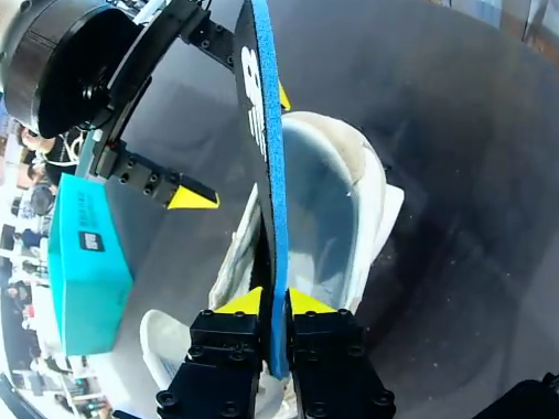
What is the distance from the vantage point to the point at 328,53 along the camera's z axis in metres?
0.241

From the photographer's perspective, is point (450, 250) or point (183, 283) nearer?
point (450, 250)

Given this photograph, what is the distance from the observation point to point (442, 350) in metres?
0.136

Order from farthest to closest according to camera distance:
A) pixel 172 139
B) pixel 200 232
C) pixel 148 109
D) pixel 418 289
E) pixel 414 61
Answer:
1. pixel 148 109
2. pixel 172 139
3. pixel 200 232
4. pixel 414 61
5. pixel 418 289

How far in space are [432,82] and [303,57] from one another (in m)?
0.166

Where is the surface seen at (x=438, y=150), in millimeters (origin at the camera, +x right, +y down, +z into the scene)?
(142, -51, 168)

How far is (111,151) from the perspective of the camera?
0.406ft

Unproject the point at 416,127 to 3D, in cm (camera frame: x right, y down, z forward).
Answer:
(12.8, -7.5, 18.1)

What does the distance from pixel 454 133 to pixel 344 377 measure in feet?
0.698

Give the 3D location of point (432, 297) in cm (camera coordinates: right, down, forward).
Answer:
(12.7, 7.4, 15.3)

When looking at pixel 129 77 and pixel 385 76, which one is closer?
pixel 129 77

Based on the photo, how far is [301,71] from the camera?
25.5 centimetres

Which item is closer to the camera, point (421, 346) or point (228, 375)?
point (228, 375)

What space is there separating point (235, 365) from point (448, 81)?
0.281 metres

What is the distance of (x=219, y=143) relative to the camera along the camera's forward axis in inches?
11.74

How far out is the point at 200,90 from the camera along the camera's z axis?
1.163 feet

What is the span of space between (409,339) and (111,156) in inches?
10.61

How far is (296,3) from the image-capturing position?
0.289 m

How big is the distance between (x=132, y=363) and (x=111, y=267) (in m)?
0.222

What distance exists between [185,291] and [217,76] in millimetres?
340

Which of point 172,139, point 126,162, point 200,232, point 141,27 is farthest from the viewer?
point 172,139

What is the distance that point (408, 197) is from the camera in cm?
17.8

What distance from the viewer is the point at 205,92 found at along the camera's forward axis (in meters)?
0.345
